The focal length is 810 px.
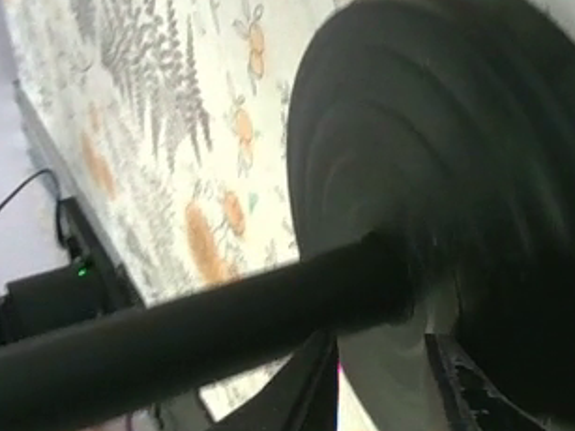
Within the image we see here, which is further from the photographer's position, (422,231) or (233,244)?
(233,244)

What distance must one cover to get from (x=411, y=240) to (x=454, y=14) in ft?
0.148

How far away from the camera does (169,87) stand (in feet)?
1.103

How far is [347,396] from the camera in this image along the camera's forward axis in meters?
0.251

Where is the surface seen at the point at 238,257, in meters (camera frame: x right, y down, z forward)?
(-0.017, 0.016, 0.314)

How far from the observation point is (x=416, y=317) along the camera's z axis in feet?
0.542

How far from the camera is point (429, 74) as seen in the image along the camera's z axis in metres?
0.144

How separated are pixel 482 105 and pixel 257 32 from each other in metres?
0.121

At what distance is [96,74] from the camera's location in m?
0.458

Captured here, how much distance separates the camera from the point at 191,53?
0.988ft

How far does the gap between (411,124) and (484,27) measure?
0.025 m

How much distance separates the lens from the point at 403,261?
6.44 inches

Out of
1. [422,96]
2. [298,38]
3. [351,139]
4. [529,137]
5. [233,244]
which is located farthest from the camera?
[233,244]

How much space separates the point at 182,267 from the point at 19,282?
0.216m

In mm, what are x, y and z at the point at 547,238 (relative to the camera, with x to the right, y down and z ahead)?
(42, 4, 125)

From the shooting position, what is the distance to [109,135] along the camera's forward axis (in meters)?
0.469

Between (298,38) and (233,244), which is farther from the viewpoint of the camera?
(233,244)

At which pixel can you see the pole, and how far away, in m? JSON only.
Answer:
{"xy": [53, 379], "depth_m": 0.138}
